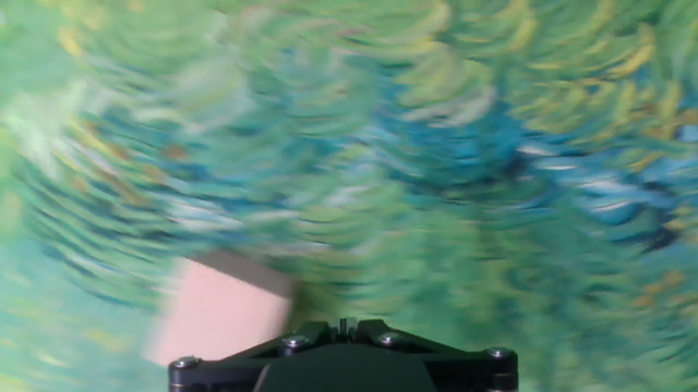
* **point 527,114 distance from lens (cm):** 32.5
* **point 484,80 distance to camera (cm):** 32.4
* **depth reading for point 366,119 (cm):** 32.5
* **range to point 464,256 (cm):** 32.7
